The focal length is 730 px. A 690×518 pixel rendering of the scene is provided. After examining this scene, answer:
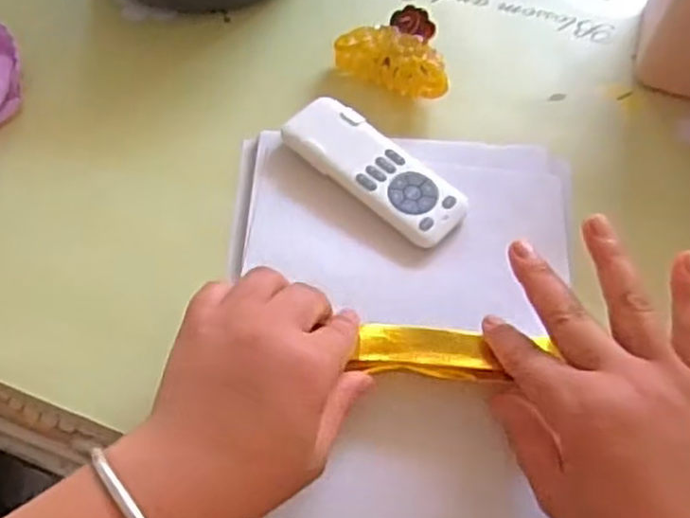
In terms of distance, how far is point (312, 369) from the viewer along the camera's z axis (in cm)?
33.5

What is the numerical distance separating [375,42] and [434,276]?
7.06 inches

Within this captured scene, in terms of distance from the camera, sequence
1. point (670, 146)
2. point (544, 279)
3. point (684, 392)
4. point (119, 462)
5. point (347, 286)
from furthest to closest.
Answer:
point (670, 146) > point (347, 286) > point (544, 279) > point (684, 392) > point (119, 462)

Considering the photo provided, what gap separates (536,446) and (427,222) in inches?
5.73

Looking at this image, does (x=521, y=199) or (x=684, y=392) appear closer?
(x=684, y=392)

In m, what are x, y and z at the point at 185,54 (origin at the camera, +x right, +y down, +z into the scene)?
(-0.124, -0.159, 0.549)

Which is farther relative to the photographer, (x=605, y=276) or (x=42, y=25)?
(x=42, y=25)

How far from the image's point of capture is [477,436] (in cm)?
39.3

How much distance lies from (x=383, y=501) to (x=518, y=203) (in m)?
0.198

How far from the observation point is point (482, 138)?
1.658 feet

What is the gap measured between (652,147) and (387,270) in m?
0.204

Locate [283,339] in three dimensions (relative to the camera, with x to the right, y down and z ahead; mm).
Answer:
(-28, 36, 335)

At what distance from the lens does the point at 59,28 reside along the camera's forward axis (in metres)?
0.537

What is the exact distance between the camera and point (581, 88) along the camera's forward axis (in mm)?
535

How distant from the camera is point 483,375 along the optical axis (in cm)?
39.7

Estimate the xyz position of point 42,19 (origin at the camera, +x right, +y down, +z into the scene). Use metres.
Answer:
(-0.238, -0.188, 0.539)

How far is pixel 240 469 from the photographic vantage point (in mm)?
313

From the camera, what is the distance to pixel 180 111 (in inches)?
20.87

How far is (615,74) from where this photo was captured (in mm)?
544

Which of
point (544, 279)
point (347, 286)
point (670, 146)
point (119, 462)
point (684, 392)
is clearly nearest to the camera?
point (119, 462)

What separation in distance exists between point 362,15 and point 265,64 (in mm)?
88

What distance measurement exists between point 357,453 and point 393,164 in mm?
179

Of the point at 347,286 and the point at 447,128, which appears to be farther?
the point at 447,128
